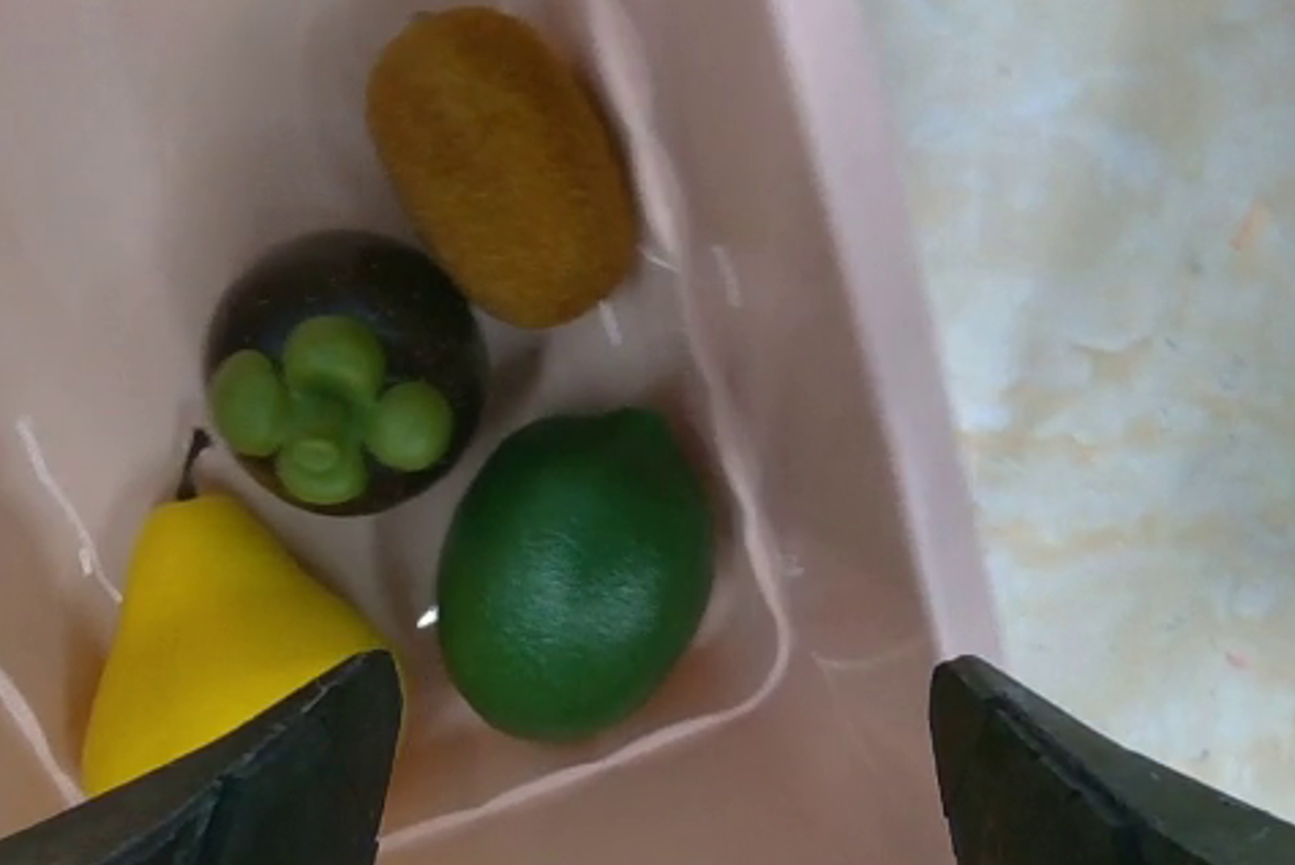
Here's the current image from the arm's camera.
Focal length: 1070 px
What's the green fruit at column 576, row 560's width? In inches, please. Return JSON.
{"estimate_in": 2.6}

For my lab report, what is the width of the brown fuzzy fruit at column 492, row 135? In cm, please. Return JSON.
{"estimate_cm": 4.6}

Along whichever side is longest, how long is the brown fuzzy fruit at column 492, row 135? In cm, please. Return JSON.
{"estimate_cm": 6.9}

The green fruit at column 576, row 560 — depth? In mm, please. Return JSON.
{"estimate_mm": 243}

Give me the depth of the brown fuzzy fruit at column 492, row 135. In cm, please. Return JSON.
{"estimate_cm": 21.6}

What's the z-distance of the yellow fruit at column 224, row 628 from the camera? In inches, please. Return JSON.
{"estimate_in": 9.9}

